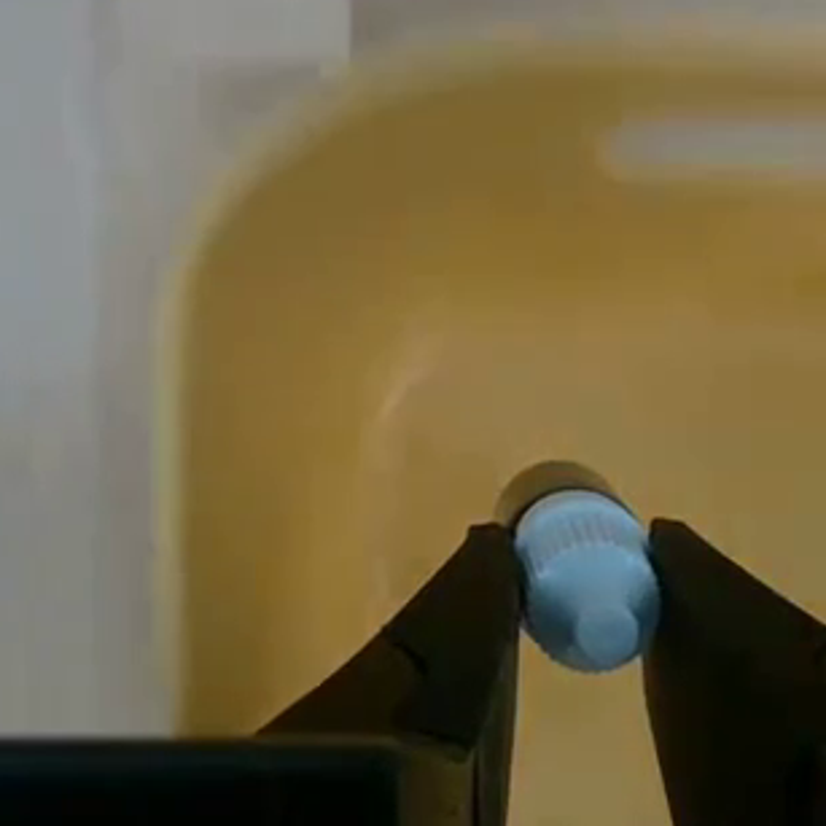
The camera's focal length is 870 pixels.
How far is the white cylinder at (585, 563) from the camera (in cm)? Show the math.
Real span ≈ 1.9 cm
Edges: (577, 491), (599, 670)
Span in the image = sqrt((599 - 577)^2 + (670 - 491)^2) = 180 px
Distance from the camera = focal length * real span / span in the image = 870 * 1.9 / 180 = 9.2 cm
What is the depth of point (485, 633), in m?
0.07
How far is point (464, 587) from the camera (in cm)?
8.2
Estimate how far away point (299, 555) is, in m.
0.15
